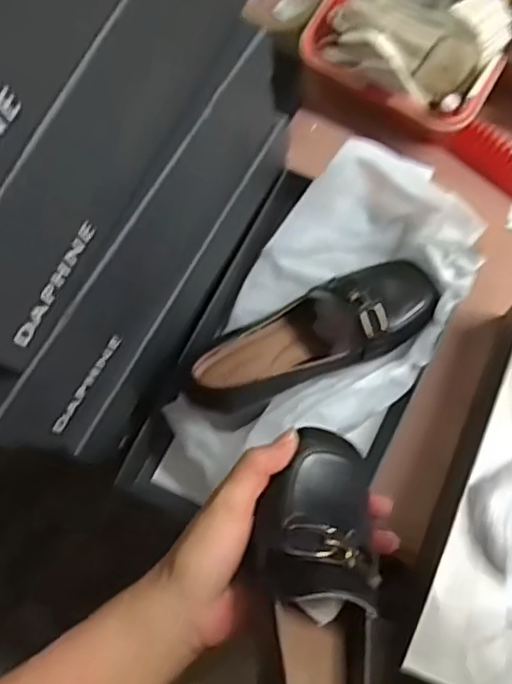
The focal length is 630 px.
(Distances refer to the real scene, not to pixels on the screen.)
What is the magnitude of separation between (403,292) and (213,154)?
0.598ft

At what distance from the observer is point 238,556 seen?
344mm

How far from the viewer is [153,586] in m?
0.340

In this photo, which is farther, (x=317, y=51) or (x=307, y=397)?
(x=317, y=51)

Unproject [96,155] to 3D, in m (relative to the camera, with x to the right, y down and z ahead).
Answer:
(-0.079, -0.093, 0.337)

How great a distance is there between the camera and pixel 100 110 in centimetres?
32.3

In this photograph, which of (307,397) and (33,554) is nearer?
(307,397)

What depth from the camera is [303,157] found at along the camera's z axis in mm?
580

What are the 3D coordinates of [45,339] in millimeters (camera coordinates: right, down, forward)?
(-116, 0, 365)

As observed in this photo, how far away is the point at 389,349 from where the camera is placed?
0.506 metres

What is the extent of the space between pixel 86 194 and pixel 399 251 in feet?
0.921

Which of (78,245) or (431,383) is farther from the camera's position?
(431,383)

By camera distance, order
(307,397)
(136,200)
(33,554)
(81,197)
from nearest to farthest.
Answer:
1. (81,197)
2. (136,200)
3. (307,397)
4. (33,554)

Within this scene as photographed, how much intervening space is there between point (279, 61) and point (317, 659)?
0.502 m

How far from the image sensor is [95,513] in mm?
1242

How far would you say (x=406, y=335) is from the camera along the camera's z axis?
50.8cm

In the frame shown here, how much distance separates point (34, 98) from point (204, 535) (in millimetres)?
224

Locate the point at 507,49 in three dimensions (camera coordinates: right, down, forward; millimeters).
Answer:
(213, -245, 526)

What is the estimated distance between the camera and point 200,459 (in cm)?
48.8

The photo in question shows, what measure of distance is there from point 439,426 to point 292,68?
0.356 meters

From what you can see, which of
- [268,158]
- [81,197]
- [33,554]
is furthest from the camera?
[33,554]

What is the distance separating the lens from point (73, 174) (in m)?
0.328

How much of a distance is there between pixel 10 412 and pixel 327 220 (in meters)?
0.283
